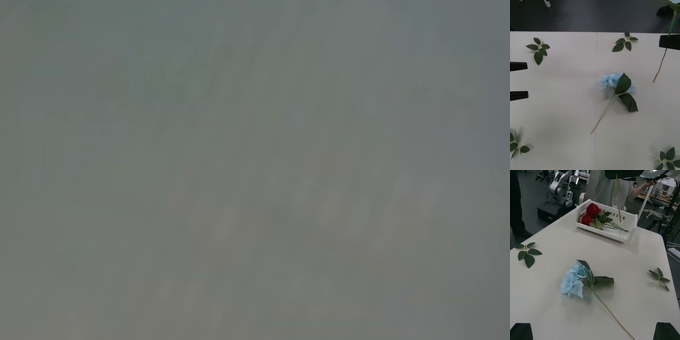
Between pixel x=537, y=202 and pixel x=661, y=274, the object deeper in the scene is pixel x=537, y=202.
The distance from the camera to pixel x=574, y=171 comes out to 2.220 metres.
The Euclidean distance from pixel x=660, y=208 to pixel x=609, y=321 measures 4.410 metres.
The photo places pixel x=609, y=321 at a depth of 0.429 metres.
When pixel x=637, y=256 and pixel x=625, y=292 are compared by camera distance, the farther is pixel x=637, y=256.
From the lens, pixel x=660, y=208 is about 4.095 metres away.
Taking depth into account, pixel x=537, y=202 and pixel x=574, y=171 are 1.192 metres apart.
